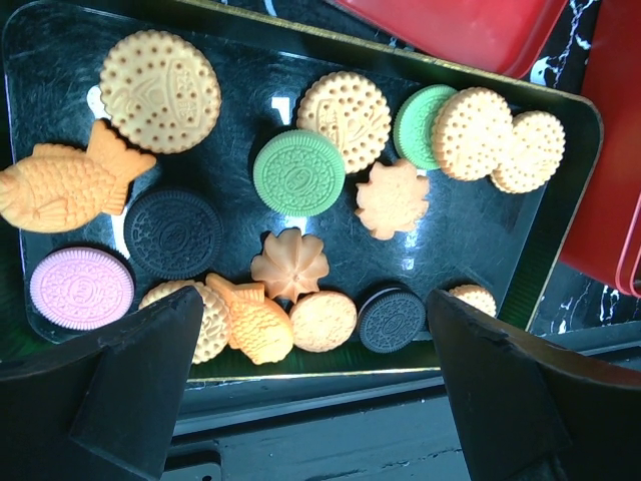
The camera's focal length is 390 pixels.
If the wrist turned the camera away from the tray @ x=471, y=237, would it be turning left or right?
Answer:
left
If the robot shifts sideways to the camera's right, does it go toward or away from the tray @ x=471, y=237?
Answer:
toward
